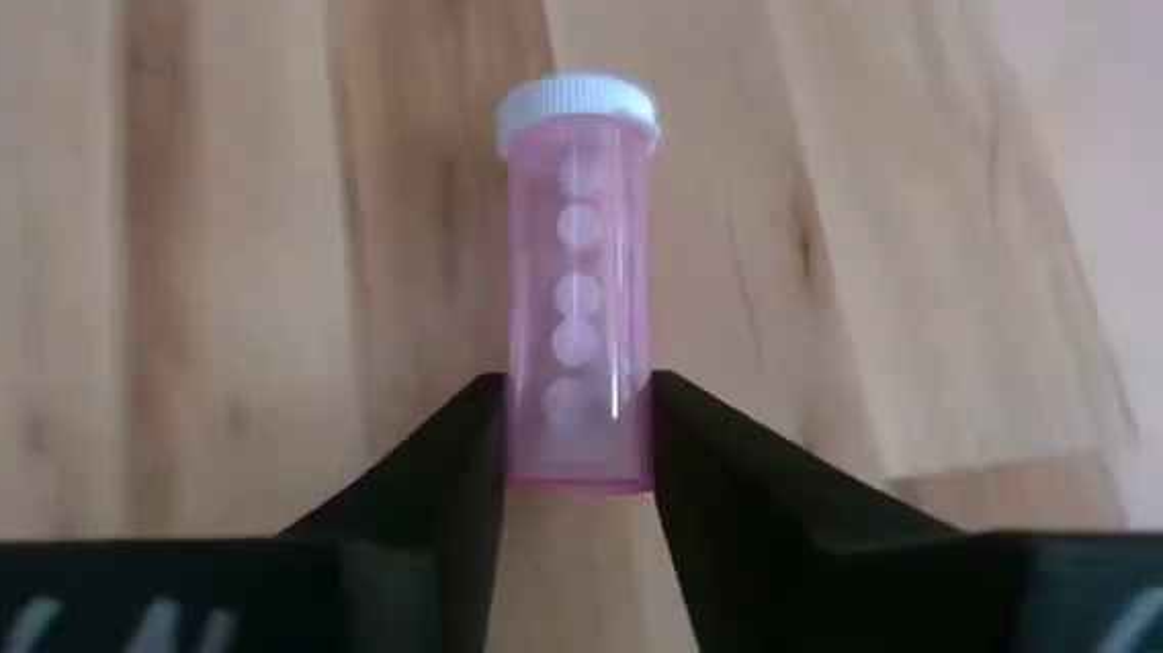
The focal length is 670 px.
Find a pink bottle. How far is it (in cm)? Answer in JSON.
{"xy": [578, 119], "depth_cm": 10.4}
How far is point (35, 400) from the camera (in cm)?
12.1
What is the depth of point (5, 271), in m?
0.126
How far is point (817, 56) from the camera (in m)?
0.129
